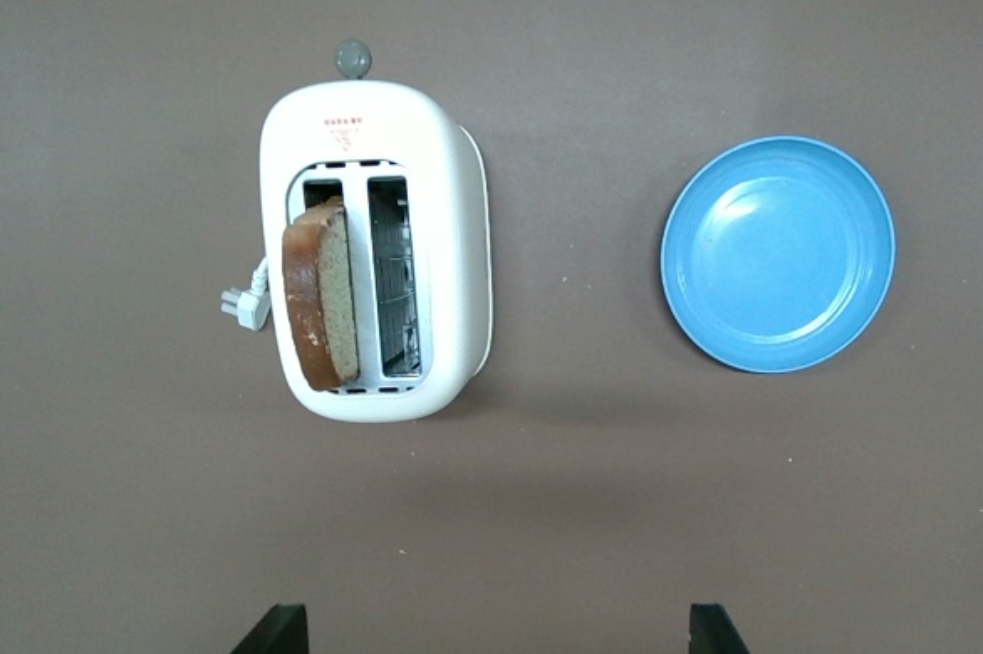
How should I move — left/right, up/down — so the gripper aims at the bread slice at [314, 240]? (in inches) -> left 4.6in and up 4.6in
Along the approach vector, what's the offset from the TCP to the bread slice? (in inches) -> 8.0in
